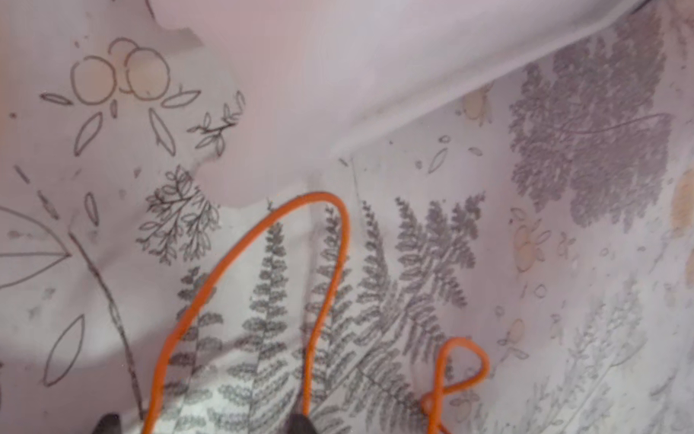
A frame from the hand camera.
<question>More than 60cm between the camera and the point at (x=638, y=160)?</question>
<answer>no</answer>
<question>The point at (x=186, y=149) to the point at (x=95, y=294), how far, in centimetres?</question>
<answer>roughly 3.1cm</answer>
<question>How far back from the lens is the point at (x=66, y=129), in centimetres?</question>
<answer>roughly 7.9cm</answer>
